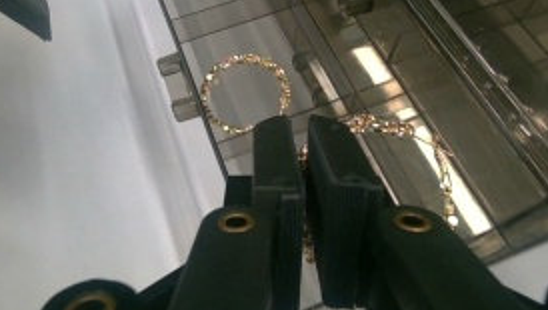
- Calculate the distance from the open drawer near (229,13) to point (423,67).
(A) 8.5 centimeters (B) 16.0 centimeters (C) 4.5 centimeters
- (B)
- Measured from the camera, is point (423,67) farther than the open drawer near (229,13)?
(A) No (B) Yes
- (A)
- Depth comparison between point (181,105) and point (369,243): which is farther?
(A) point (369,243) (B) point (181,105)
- (B)
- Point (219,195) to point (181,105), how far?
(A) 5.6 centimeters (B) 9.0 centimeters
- (A)
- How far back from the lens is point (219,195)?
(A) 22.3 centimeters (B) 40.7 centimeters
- (A)
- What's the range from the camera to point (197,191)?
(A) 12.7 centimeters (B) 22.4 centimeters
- (B)
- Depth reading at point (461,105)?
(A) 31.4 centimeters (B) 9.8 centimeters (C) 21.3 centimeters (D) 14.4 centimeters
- (D)
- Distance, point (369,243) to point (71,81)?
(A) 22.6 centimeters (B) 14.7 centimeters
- (A)
